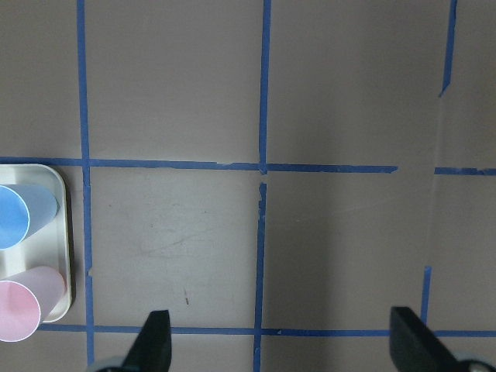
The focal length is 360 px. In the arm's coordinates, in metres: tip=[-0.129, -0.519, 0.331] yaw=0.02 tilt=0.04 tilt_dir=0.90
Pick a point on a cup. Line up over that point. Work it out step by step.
Cup: pixel (28, 205)
Spot straight below the gripper: (255, 208)
Gap right in the picture ≈ -0.262 m
Gap up in the picture ≈ 0.021 m
Picture right, in the arm's axes = (cos(yaw), sin(yaw)) = (cos(0.02), sin(0.02)) = (1.000, 0.020)
Picture up, in the arm's axes = (-sin(yaw), cos(yaw)) = (-0.020, 1.000)
Move = gap right × picture right + gap up × picture up = -0.262 × (1.000, 0.020) + 0.021 × (-0.020, 1.000) = (-0.262, 0.016) m
Goal = tip + move = (-0.129, -0.519) + (-0.262, 0.016) = (-0.391, -0.503) m
Distance to move = √((-0.262)² + 0.016²) = 0.262 m
Lined up before moving (within 0.02 m)? 0.262 ≥ 0.02, so no
